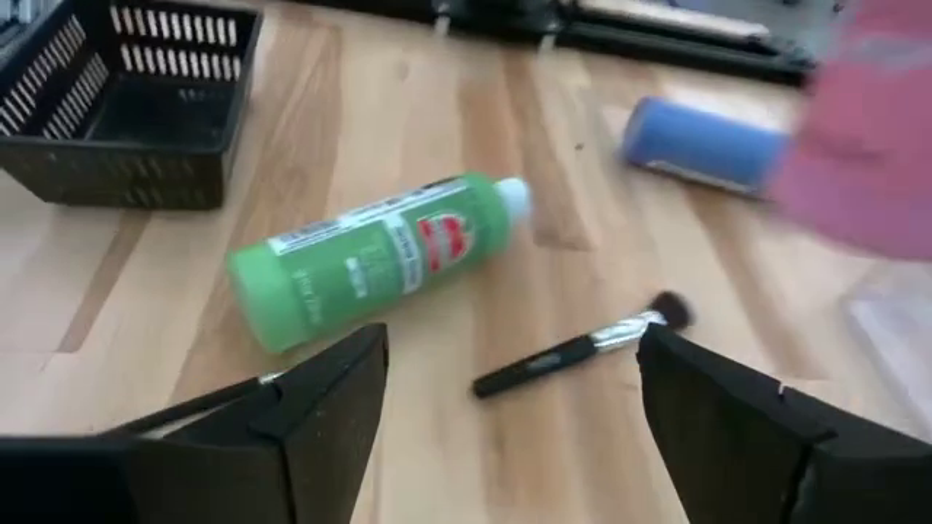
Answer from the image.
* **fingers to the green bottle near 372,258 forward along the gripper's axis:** 10.4 centimeters
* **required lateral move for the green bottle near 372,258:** Left
